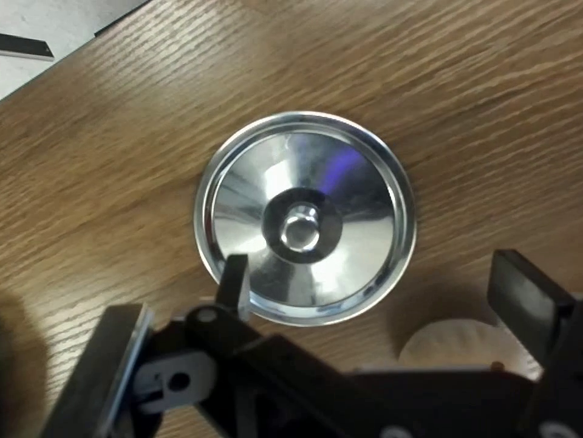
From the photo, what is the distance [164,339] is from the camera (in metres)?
0.11

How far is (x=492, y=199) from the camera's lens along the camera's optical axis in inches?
7.35

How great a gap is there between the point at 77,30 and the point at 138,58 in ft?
2.95

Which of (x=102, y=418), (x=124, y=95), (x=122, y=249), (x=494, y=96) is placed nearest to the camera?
(x=102, y=418)

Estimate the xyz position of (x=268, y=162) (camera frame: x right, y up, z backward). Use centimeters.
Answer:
(-1.0, 2.4, -19.3)

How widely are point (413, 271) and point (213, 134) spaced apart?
10.8cm

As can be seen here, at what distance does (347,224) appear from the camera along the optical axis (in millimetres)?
196

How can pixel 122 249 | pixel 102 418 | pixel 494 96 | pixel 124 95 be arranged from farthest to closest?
pixel 122 249 → pixel 124 95 → pixel 494 96 → pixel 102 418

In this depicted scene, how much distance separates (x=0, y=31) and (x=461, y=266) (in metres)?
1.11

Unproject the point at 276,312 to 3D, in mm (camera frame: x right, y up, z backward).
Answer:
(-7, -45, -213)

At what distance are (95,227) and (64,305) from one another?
0.161 ft

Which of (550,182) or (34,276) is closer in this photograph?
(550,182)

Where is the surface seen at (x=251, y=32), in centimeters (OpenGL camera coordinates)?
(-1.6, 7.6, -18.2)

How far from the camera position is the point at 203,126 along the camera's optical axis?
0.20 meters

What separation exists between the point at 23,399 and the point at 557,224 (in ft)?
0.94

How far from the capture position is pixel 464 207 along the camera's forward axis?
0.19 meters

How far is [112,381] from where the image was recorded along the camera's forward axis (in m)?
0.09

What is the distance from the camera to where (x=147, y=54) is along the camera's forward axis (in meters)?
0.19

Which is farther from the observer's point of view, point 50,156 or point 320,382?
point 50,156

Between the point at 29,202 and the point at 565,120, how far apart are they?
9.44 inches

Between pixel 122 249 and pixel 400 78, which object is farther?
pixel 122 249

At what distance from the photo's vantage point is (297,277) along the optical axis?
0.21 meters

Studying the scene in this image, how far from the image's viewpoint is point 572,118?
0.571ft
